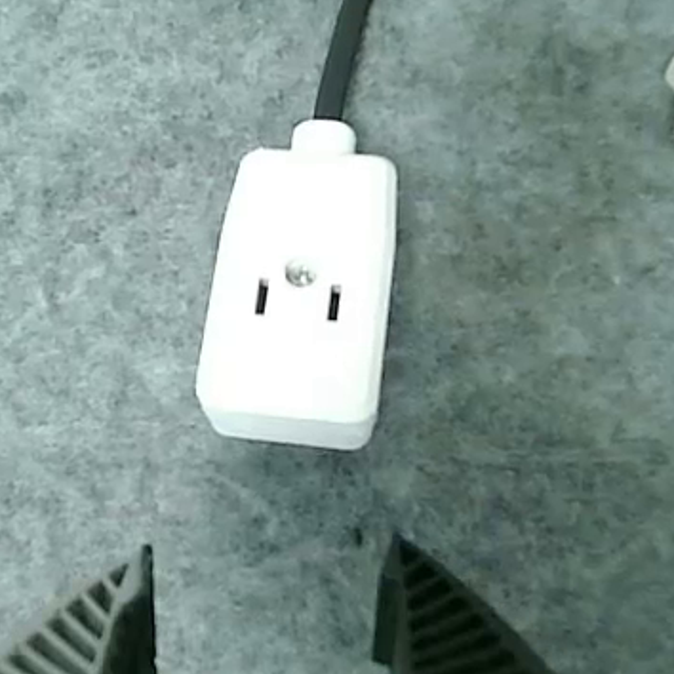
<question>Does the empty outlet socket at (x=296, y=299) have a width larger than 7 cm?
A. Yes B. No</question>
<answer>B. No</answer>
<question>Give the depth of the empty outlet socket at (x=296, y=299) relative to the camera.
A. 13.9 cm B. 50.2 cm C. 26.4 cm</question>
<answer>A. 13.9 cm</answer>
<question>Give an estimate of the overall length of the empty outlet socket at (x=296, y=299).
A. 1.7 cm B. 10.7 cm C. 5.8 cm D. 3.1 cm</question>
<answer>C. 5.8 cm</answer>
